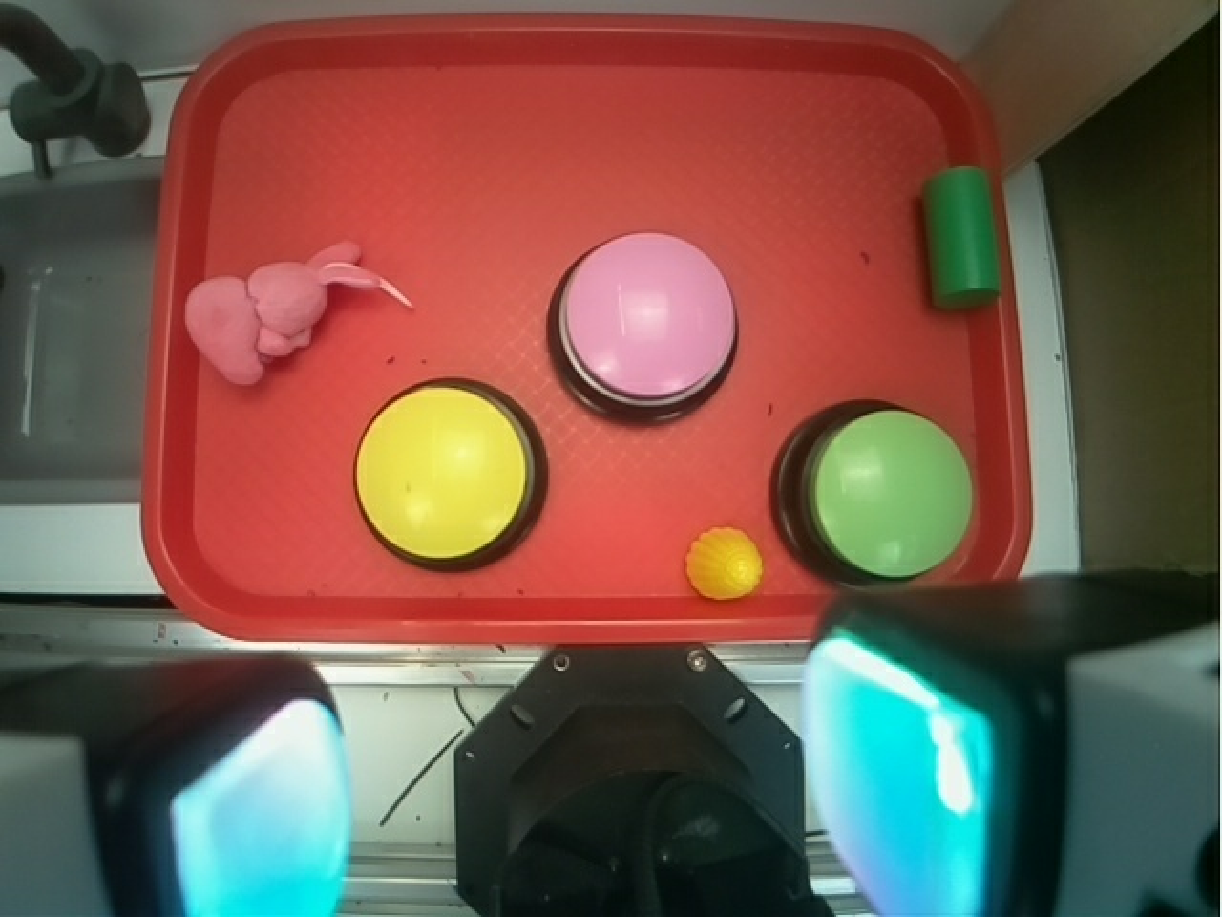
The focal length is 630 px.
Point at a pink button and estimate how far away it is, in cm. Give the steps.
Location: (644, 321)
Edges: (558, 325), (736, 325)
Span in the image = 736 − 558 = 178 px
Actual span ≈ 7.8 cm
Depth = focal length × actual span / span in the image = 630 × 7.8 / 178 = 27.6 cm
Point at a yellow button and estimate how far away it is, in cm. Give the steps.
Location: (447, 472)
Edges: (354, 475), (543, 475)
Span in the image = 543 − 354 = 189 px
Actual span ≈ 7.9 cm
Depth = focal length × actual span / span in the image = 630 × 7.9 / 189 = 26.3 cm
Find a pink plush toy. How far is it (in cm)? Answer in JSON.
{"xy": [266, 316], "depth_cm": 26.6}
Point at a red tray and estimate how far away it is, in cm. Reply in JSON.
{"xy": [476, 115], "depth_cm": 30.4}
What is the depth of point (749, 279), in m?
0.301
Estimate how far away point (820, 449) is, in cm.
26.9
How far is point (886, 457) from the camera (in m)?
0.265
